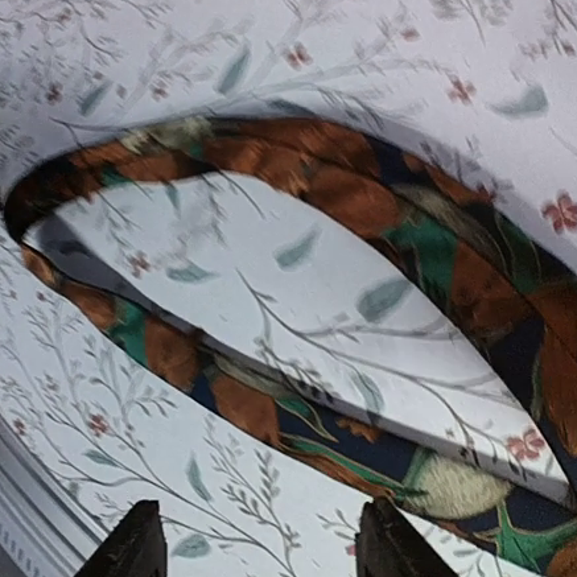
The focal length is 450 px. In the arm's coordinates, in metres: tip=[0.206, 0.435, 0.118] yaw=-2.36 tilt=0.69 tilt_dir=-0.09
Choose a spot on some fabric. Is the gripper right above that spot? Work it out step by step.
Fabric: pixel (553, 343)
Going straight down, the gripper lands at: (369, 424)
Gap right in the image ≈ 0.076 m
Gap up in the image ≈ 0.031 m
Image right, in the arm's axes = (cos(yaw), sin(yaw)) = (cos(-2.36), sin(-2.36)) = (-0.710, -0.704)
Image up, in the arm's axes = (-sin(yaw), cos(yaw)) = (0.704, -0.710)
Move = gap right × image right + gap up × image up = 0.076 × (-0.710, -0.704) + 0.031 × (0.704, -0.710) = (-0.032, -0.076) m
Target = tip + move = (0.206, 0.435) + (-0.032, -0.076) = (0.174, 0.359) m
Distance to move = √((-0.032)² + (-0.076)²) = 0.082 m
Lined up (within 0.02 m)? 0.082 ≥ 0.02, so no
